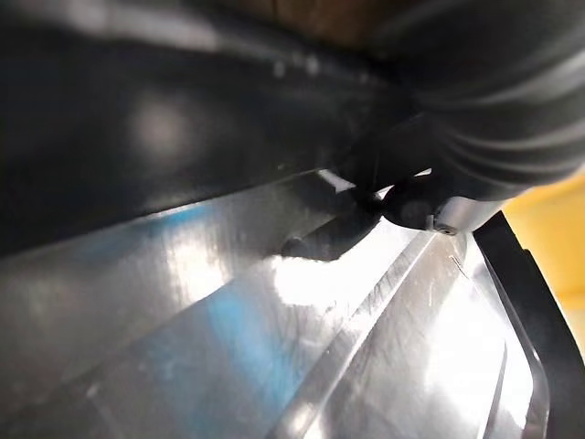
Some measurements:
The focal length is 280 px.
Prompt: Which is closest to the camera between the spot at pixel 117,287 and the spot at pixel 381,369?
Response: The spot at pixel 117,287

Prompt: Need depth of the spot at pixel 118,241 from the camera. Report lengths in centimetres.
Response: 6.2 cm

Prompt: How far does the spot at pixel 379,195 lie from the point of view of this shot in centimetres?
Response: 12.2 cm

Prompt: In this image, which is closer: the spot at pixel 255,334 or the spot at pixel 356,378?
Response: The spot at pixel 255,334

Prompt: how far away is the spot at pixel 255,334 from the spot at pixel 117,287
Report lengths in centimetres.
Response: 3.7 cm

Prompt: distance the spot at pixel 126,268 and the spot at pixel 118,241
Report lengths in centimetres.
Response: 0.6 cm

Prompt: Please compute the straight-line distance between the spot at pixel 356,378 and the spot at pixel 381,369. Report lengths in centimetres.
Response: 1.5 cm

